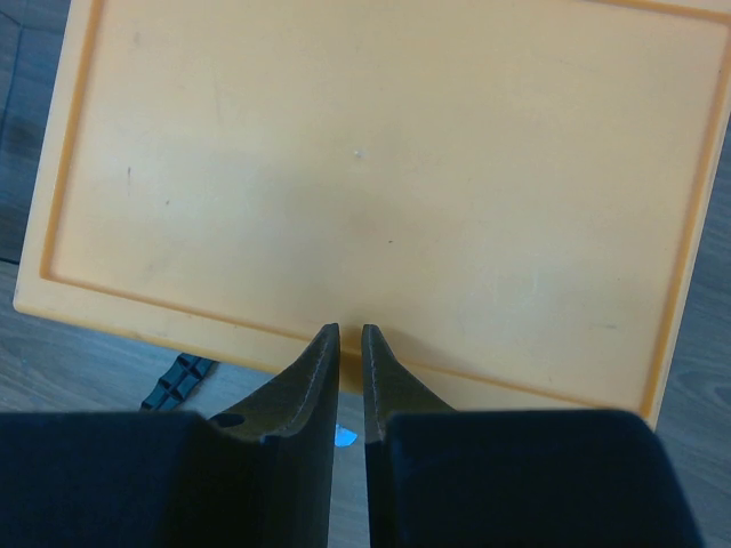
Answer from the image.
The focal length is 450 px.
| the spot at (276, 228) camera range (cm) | 15.8 |
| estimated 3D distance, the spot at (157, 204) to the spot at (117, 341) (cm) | 19.7 |
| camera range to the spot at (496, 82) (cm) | 15.2 |
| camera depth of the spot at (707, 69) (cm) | 14.7 |
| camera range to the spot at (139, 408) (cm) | 31.3 |
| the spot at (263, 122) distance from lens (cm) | 15.9 |
